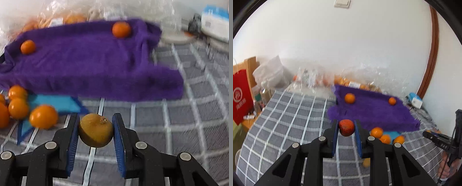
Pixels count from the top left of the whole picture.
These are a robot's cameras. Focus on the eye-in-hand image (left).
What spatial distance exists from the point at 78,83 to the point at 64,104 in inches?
1.56

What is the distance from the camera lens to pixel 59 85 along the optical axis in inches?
8.02

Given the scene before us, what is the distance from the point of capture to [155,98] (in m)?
0.196

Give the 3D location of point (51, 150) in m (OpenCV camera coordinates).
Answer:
(-0.034, 0.033, 0.073)

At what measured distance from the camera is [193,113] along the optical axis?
0.570ft

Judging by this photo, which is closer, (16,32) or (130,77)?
(130,77)

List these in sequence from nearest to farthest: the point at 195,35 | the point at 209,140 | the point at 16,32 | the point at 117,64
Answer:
the point at 209,140 < the point at 117,64 < the point at 195,35 < the point at 16,32

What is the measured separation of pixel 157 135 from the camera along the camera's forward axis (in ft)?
0.535

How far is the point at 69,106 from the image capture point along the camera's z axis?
20.5 cm

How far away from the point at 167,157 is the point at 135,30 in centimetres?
28.9

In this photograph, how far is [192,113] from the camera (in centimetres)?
17.4

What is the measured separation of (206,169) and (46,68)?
0.304 meters

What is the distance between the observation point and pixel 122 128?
9.9 centimetres

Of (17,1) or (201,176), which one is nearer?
(201,176)

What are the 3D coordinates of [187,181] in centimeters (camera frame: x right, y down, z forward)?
(3.7, 4.3, 5.6)

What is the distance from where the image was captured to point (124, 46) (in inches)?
11.14

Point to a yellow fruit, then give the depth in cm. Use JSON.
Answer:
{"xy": [95, 130], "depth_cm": 9.4}

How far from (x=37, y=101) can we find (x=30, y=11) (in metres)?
0.461
